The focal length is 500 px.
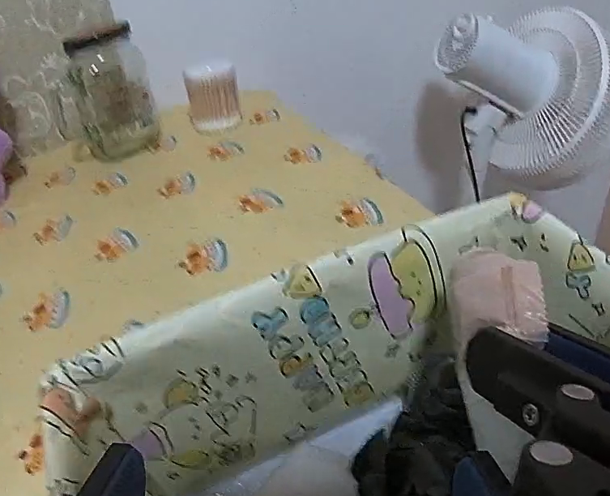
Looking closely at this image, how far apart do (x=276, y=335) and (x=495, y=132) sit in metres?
0.62

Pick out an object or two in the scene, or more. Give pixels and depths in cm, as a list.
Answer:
- cartoon-printed storage box [257,320]: 15.8 cm

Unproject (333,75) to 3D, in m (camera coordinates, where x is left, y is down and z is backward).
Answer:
(-0.042, -0.254, -0.703)

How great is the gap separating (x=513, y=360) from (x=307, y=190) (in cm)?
30.8

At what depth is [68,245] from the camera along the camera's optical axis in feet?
1.25

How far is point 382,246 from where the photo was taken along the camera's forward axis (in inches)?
6.82

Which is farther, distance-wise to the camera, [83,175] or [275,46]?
[275,46]

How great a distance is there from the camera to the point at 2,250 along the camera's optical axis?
1.279ft

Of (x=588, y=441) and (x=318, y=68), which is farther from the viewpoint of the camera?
(x=318, y=68)

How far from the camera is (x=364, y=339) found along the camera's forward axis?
0.607ft

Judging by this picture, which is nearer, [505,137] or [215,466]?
[215,466]

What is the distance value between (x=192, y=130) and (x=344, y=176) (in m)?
0.22

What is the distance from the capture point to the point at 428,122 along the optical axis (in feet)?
2.70

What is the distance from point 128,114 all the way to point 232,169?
0.14 meters

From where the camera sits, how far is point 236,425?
0.573ft

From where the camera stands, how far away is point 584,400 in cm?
8.2

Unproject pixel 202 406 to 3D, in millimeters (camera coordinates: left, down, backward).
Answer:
(35, 54, -164)

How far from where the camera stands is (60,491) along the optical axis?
10.2cm
